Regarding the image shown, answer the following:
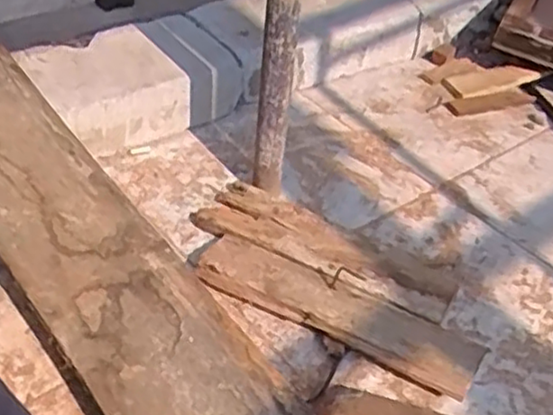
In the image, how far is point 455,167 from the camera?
1.127 m

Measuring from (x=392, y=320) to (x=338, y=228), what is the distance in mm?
178

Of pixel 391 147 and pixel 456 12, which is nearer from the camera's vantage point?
pixel 391 147

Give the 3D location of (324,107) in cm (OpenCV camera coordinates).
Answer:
(8.3, -17.2, 122.1)

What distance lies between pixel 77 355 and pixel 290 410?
21.0cm

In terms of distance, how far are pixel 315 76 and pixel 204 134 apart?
0.240 metres

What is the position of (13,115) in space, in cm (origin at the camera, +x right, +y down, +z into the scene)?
(-34.9, -12.3, 93.7)

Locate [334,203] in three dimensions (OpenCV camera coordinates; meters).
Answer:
(0.086, -0.006, 1.050)

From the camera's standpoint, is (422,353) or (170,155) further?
(170,155)

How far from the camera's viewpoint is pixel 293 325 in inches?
32.89

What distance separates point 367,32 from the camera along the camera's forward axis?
1.311 m

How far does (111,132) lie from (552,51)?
79.6 centimetres

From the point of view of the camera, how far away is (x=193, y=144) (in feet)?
3.632

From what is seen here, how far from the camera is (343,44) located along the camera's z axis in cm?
130.4

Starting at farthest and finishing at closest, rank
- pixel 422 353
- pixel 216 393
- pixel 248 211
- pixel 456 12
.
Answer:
pixel 456 12, pixel 248 211, pixel 422 353, pixel 216 393

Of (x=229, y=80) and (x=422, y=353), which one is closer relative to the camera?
(x=422, y=353)

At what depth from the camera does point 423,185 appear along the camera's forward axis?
3.527 feet

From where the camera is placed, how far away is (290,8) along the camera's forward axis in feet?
2.753

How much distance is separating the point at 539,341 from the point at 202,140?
587 millimetres

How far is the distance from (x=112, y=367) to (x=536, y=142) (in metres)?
0.833

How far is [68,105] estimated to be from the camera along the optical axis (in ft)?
3.211

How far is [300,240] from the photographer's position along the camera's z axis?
93.3 cm

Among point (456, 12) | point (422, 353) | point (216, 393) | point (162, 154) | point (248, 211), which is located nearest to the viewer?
point (216, 393)
